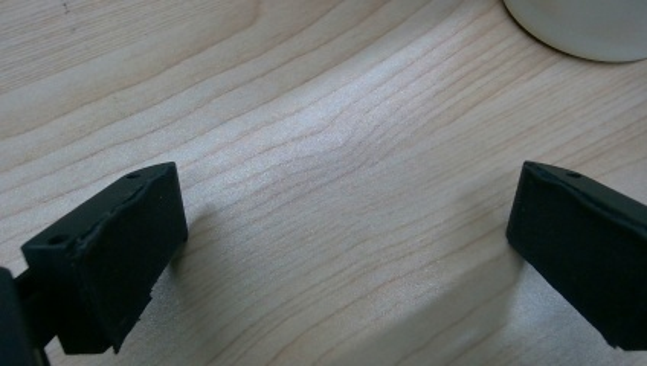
> Is the gap between the camera and the spot at (569, 142) smaller than 7 in?
Yes
> Is the spot at (57, 159) nearer than 10 in to the camera or not?
Yes
> Is the spot at (296, 96) nearer the camera than the spot at (588, 295), or is it the reverse?
spot at (588, 295)
> Tell me the distance from the viewpoint to the spot at (592, 162). In inches, please. Leave out the unit.
4.1
> What's the spatial distance between the spot at (296, 96) and the spot at (330, 83) in inches? Leave out the unit.
0.5
> Distance between the spot at (588, 295) and the spot at (569, 142) please
In inches, please. Leave out the unit.
2.4
